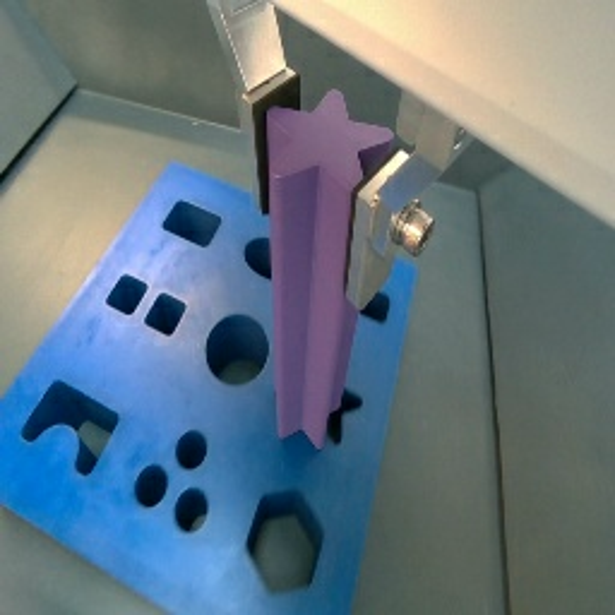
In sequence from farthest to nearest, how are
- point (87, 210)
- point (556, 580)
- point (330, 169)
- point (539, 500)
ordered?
point (87, 210), point (539, 500), point (556, 580), point (330, 169)

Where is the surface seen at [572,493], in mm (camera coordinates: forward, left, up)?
(240, -176, -90)

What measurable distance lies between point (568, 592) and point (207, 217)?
0.32 meters

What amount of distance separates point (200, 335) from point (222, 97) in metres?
0.26

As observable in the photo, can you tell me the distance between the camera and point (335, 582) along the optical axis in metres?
0.20

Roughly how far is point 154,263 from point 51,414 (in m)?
0.10

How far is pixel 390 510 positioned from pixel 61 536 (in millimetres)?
205

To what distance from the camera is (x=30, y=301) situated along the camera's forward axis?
0.32 m

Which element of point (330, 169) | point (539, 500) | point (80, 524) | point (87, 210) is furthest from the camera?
point (87, 210)

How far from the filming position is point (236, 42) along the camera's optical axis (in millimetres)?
124

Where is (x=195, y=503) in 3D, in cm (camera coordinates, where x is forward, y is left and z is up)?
(22.5, 6.3, -8.9)

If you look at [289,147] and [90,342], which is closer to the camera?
[289,147]

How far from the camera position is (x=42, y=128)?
0.42 metres

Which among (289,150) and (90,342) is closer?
(289,150)

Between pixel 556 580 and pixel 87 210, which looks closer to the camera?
pixel 556 580

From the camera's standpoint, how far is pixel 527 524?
0.25 m

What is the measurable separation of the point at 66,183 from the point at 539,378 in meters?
0.46

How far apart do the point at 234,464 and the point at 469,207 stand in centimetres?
33.5

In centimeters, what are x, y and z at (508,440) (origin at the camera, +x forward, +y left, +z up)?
(28.3, -15.8, -7.6)

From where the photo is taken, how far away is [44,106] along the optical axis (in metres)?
0.42

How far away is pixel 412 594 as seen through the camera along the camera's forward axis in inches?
9.62

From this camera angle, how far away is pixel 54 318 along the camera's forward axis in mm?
314

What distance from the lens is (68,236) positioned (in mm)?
355
